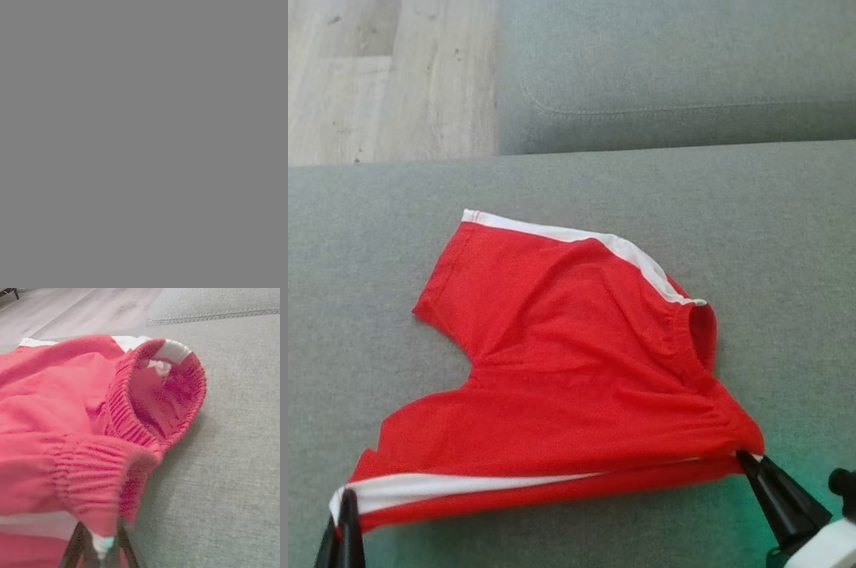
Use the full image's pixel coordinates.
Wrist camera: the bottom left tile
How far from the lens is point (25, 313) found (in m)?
2.54

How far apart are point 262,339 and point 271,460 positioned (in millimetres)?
166

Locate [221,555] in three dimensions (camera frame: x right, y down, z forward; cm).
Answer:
(3.6, 5.6, 14.8)

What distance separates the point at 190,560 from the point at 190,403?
102mm

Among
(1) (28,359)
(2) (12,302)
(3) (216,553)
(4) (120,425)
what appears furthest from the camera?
(2) (12,302)

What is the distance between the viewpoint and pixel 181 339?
359mm

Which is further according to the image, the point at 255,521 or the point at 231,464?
the point at 231,464

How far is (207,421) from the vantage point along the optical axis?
0.22 meters

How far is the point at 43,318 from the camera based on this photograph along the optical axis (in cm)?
229.3

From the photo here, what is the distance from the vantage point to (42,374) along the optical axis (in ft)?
0.97

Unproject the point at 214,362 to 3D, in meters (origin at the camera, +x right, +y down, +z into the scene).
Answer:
(0.058, -0.050, 0.293)

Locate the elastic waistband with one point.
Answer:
[94,481]

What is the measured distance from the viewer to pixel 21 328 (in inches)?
86.16

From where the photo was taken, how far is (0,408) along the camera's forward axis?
260 millimetres

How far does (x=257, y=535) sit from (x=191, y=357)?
108 mm

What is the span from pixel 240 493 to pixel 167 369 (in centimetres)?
8.8

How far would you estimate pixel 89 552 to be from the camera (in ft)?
0.27

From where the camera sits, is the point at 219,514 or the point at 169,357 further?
the point at 169,357
